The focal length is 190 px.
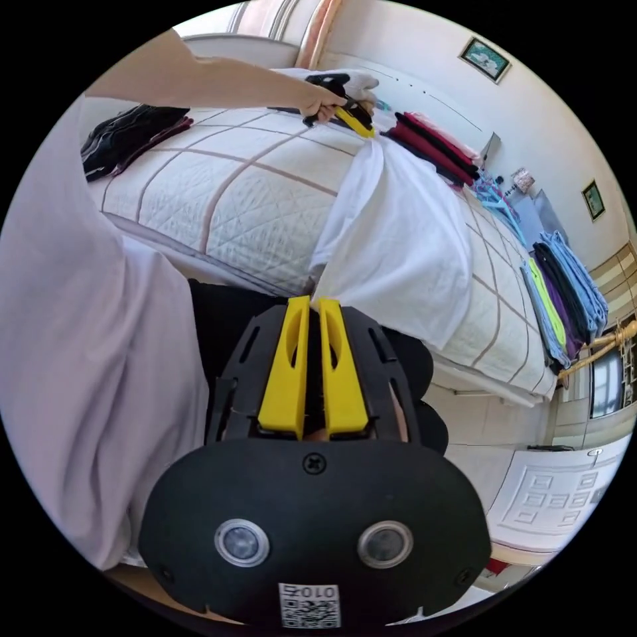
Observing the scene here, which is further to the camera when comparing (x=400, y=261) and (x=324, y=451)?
(x=400, y=261)

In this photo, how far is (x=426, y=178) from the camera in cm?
34.1

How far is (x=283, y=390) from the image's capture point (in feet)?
0.229

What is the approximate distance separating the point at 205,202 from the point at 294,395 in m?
0.322

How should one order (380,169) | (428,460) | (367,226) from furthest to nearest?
(380,169), (367,226), (428,460)

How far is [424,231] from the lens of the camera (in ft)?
0.863

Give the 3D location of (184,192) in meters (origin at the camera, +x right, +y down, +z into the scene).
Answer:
(-0.230, -0.229, 0.217)

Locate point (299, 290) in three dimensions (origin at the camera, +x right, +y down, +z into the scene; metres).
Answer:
(-0.031, -0.057, 0.292)

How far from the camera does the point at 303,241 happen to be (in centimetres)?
24.5

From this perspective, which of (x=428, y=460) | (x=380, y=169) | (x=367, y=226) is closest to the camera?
(x=428, y=460)

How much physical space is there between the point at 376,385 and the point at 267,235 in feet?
0.829

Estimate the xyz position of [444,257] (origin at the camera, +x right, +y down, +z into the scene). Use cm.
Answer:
(20.7, -11.5, 25.4)

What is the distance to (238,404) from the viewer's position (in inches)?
2.53

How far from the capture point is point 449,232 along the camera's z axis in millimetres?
281

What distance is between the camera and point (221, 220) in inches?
9.31

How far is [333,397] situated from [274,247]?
0.800 ft

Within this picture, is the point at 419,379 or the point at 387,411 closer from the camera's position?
the point at 387,411

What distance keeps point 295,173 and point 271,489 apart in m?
0.373

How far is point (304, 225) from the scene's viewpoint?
9.43 inches

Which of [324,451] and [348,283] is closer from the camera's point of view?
[324,451]

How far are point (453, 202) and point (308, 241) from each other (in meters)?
0.381

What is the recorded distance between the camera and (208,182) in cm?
22.2

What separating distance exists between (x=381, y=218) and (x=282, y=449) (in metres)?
0.291
